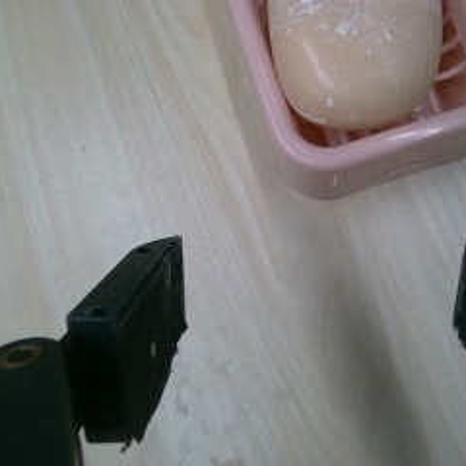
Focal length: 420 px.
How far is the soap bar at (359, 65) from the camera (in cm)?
13.4
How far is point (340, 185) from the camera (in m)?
0.151
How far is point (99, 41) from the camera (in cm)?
19.2
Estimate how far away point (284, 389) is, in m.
0.157
